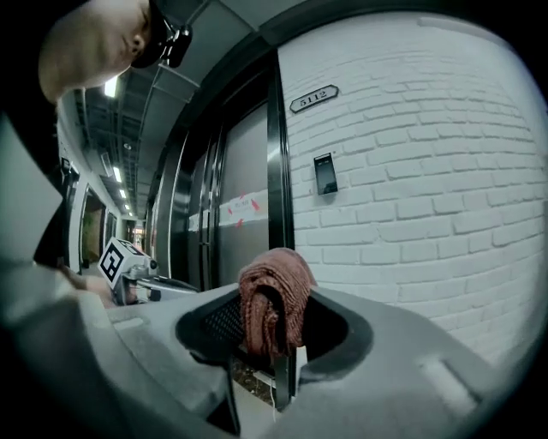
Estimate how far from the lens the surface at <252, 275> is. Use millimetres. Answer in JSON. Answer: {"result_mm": 72}
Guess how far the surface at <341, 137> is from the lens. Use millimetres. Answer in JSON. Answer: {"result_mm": 429}
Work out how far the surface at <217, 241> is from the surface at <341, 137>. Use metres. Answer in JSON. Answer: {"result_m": 1.221}
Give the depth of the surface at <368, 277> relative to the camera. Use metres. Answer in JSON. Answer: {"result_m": 0.337}
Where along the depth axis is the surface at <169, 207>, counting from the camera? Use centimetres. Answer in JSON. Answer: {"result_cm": 173.0}
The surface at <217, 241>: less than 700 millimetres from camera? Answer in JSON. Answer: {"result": false}
